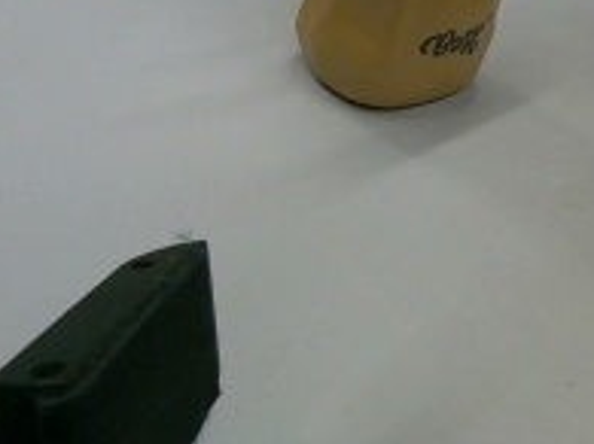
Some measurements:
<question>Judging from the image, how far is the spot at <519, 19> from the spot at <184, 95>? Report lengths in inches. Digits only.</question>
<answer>8</answer>
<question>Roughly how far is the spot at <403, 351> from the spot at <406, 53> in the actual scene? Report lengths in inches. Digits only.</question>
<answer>5</answer>
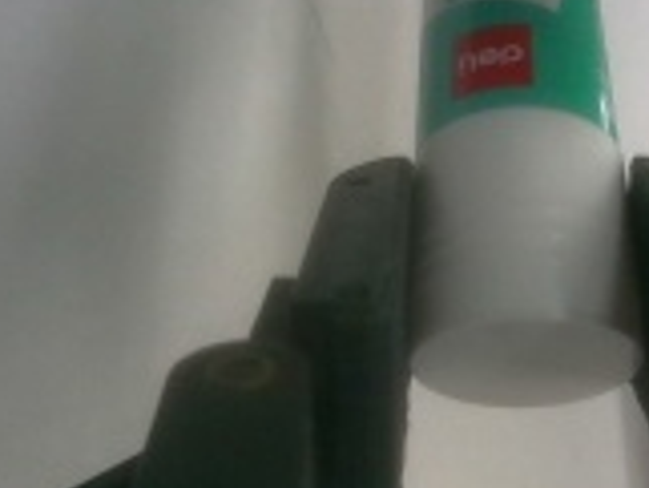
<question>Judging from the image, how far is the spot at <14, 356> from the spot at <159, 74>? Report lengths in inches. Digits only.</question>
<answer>2</answer>
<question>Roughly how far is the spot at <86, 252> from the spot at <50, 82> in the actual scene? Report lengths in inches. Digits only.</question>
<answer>1</answer>
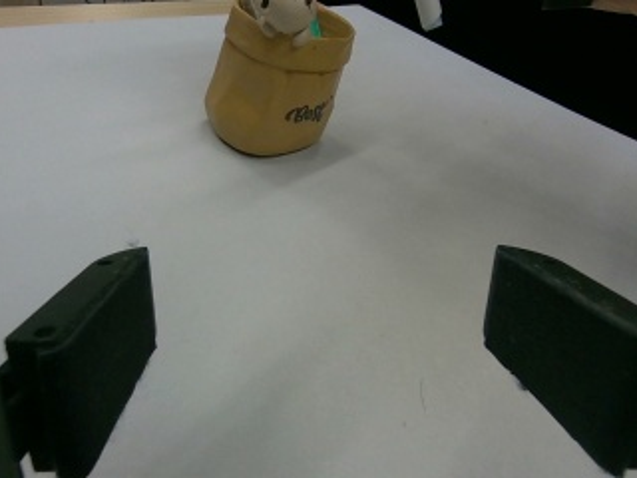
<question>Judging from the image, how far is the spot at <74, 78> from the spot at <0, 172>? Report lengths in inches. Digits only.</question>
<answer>4</answer>
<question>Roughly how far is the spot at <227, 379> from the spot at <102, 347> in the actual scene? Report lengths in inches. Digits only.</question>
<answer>4</answer>
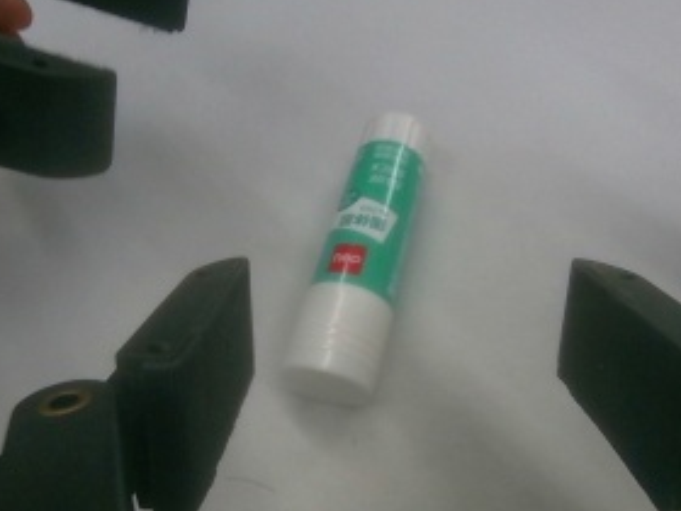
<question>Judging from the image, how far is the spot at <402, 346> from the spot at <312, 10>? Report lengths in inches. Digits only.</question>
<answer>8</answer>
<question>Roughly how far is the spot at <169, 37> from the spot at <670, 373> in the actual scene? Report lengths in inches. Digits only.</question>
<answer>11</answer>
